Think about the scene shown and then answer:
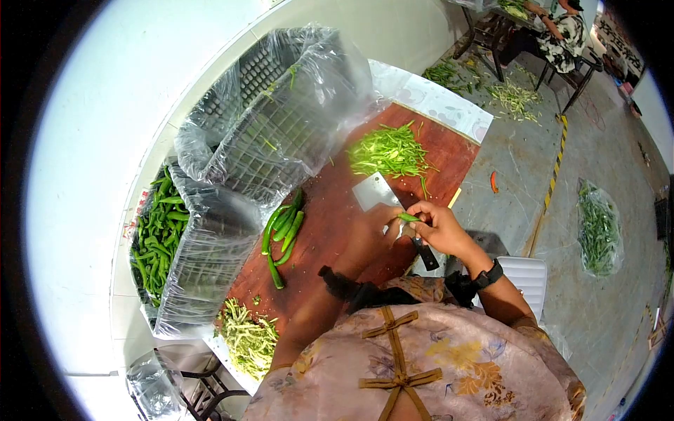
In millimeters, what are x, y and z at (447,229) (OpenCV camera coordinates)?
(145, 11, 322)

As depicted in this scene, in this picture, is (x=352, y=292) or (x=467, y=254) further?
(x=352, y=292)

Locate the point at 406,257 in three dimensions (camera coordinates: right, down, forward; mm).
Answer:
(121, 84, 509)

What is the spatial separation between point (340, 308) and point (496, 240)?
1128 millimetres

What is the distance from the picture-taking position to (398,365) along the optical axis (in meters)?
0.20

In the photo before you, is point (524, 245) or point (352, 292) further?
point (524, 245)

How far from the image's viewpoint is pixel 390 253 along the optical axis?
0.52 m

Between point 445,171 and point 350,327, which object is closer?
point 350,327

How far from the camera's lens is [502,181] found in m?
1.14

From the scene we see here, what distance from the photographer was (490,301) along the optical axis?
0.30m

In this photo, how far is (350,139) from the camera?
597 mm

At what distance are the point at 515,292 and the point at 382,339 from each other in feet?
0.79

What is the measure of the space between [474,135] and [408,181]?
0.26 m

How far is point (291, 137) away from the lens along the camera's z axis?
516 millimetres

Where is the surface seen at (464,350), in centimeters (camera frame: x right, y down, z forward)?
(12.1, 14.2, 18.8)

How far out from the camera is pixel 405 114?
0.58 m

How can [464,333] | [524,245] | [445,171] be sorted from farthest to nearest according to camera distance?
[524,245]
[445,171]
[464,333]

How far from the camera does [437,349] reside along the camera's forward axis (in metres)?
0.20

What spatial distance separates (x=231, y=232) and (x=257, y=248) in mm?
110

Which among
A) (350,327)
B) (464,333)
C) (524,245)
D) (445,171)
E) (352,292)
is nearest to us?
(464,333)

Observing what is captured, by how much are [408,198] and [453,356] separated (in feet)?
1.35

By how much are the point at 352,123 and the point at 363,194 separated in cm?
22.1

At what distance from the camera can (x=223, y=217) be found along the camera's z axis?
0.46m
